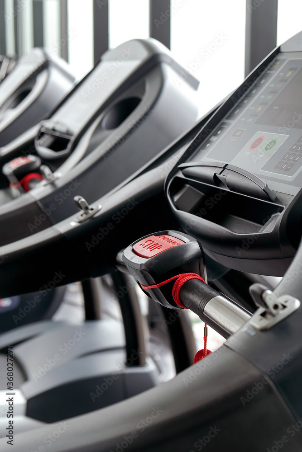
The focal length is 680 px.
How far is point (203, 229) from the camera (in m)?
0.963
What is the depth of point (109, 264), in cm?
116.7
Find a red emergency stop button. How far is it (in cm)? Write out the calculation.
Pixel: (155, 245)
Edge pixels: (133, 250), (181, 240)
Size in pixels = √((181 − 133)² + (250 − 240)²) = 49 px
Actual size ≈ 6.6 cm
Distance = focal length × actual size ÷ size in pixels = 680 × 6.6 ÷ 49 = 91.6 cm
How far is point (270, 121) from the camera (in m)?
1.021
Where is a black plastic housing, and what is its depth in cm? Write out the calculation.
Pixel: (165, 266)
Edge pixels: (134, 278), (202, 251)
Size in pixels = √((202 − 134)² + (278 − 251)²) = 73 px
Actual size ≈ 9.4 cm
Distance = focal length × actual size ÷ size in pixels = 680 × 9.4 ÷ 73 = 87.6 cm
